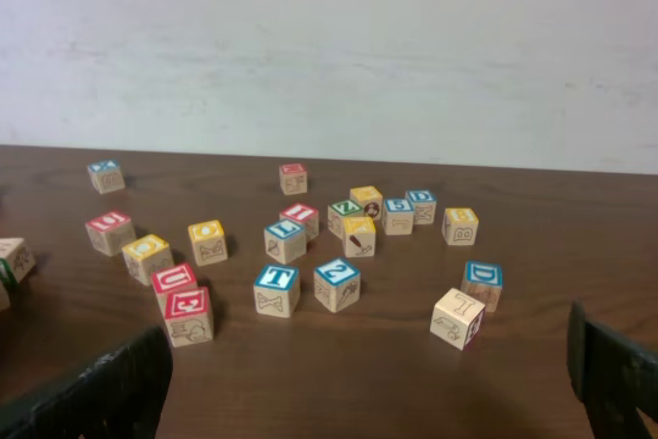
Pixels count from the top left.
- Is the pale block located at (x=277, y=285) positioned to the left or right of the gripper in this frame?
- Left.
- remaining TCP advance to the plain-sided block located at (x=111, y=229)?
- Roughly 0.265 m.
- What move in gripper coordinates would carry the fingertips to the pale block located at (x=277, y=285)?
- Left 0.073 m, down 0.110 m, forward 0.194 m.
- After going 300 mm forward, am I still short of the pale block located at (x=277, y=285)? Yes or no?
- No.
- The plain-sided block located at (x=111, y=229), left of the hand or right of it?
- Left.
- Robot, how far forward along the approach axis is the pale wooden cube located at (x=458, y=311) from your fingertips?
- Roughly 0.176 m.
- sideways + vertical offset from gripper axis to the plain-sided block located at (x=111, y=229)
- Left 0.247 m, down 0.096 m.
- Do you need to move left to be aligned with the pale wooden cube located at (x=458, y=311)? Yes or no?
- No.
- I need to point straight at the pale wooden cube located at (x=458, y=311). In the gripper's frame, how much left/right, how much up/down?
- Right 0.070 m, down 0.121 m.
